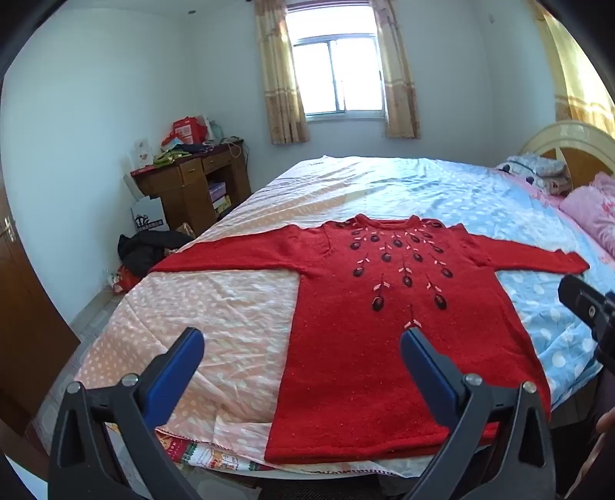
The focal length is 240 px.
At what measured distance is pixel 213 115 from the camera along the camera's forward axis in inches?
89.11

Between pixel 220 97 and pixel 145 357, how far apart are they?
2.85m

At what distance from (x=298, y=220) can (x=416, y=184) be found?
1.807ft

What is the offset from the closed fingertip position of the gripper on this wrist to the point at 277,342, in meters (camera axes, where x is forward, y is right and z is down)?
(0.177, -0.031, 0.074)

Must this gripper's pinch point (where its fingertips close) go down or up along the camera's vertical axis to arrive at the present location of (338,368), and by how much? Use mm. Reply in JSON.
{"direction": "down", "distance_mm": 92}

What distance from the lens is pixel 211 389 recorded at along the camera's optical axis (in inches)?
10.41

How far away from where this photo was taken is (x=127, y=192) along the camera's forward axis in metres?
1.56

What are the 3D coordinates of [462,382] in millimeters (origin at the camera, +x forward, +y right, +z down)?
(61, 57, 42)

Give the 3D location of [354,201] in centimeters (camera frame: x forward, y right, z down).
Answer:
(72.2, 17.3, -19.5)

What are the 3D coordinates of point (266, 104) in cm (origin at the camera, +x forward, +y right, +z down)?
(204.6, -35.7, -165.2)

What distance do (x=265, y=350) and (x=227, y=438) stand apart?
5.15 inches

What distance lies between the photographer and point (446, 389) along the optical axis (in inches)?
2.40

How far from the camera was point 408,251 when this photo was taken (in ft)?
1.42

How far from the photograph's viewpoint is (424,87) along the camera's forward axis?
1617 mm

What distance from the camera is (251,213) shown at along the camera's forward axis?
27.46 inches

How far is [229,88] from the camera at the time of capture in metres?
2.06

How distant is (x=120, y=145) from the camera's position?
1.38 m

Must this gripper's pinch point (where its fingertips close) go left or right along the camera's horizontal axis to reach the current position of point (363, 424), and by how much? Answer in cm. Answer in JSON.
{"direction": "right", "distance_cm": 6.5}

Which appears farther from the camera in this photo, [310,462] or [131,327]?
[131,327]

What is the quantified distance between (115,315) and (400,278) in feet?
1.76

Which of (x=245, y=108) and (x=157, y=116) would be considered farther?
(x=245, y=108)

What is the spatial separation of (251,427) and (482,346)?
309mm

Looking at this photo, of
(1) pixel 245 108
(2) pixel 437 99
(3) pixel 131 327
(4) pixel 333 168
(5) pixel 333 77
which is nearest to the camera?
(3) pixel 131 327

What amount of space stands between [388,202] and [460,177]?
2.066 ft

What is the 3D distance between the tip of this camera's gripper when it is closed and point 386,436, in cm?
16.9

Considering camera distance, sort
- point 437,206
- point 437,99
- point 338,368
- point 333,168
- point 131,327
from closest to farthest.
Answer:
1. point 338,368
2. point 131,327
3. point 437,206
4. point 333,168
5. point 437,99

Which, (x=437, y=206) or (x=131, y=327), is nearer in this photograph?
(x=131, y=327)
